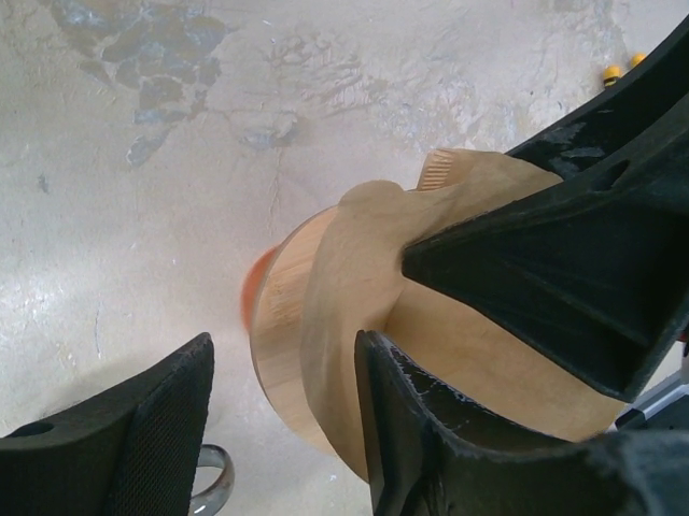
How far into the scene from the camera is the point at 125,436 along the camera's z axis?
2.75 inches

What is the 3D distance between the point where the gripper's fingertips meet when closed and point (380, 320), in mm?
32

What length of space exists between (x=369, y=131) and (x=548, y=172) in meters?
0.220

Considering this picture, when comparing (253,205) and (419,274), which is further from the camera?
(253,205)

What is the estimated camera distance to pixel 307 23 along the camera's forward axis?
1.107ft

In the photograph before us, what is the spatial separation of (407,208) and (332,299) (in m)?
0.037

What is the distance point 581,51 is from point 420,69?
0.179 meters

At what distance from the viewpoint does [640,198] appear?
106 mm

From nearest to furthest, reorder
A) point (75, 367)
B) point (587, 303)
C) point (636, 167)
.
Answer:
point (636, 167) < point (587, 303) < point (75, 367)

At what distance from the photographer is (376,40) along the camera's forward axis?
360 millimetres

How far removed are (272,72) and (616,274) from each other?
0.907ft

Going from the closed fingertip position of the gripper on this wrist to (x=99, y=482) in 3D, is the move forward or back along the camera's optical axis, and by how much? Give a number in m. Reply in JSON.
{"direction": "back", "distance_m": 0.089}

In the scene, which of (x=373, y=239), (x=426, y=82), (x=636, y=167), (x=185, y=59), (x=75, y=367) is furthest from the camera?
(x=426, y=82)

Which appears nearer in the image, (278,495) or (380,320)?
(380,320)

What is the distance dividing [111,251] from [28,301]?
5.6 centimetres

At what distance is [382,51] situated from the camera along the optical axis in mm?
363

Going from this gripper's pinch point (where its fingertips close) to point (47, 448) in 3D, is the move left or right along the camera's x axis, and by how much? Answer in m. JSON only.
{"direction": "left", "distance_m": 0.022}

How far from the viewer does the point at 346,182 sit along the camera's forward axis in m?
0.353

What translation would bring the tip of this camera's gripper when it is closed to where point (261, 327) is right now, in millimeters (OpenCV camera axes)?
(-18, 3, 42)

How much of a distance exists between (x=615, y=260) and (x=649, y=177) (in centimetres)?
2.4

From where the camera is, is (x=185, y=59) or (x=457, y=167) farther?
(x=185, y=59)

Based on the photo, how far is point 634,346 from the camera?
12.7 cm

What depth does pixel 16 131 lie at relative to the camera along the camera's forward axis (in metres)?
0.265

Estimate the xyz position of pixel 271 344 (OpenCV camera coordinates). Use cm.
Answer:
(-3.0, 3.6, 18.9)

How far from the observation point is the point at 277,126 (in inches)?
12.99

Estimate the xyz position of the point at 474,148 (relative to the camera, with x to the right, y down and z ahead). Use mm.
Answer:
(108, -92, 397)

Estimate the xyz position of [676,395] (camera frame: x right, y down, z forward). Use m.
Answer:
(0.350, 0.145, 0.504)
